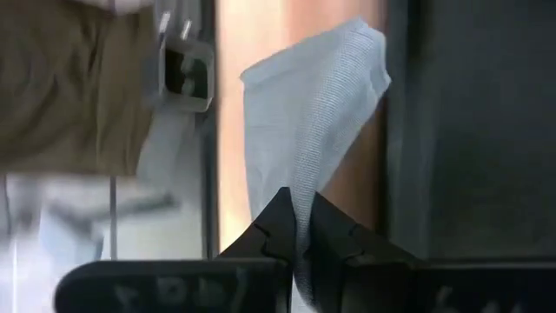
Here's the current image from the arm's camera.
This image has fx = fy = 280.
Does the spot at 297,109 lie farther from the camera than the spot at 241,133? No.
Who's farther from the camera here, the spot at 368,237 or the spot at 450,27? The spot at 450,27.
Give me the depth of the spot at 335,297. About 0.068 meters.
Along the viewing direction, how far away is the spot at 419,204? About 0.156 meters.
